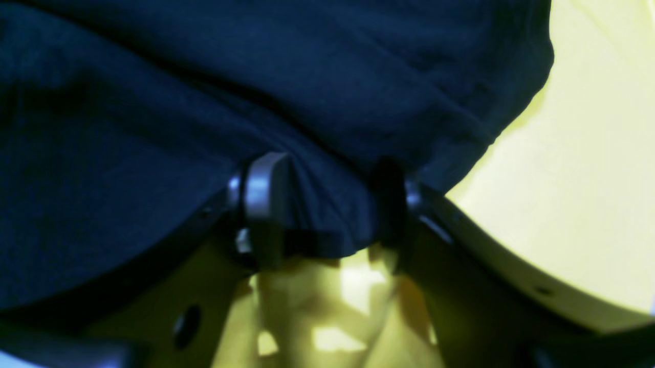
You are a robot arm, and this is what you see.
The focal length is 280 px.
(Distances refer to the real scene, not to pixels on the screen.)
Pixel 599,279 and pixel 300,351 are 0.168 m apart.
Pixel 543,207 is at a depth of 0.148 m.
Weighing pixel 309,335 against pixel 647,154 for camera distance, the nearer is pixel 309,335.
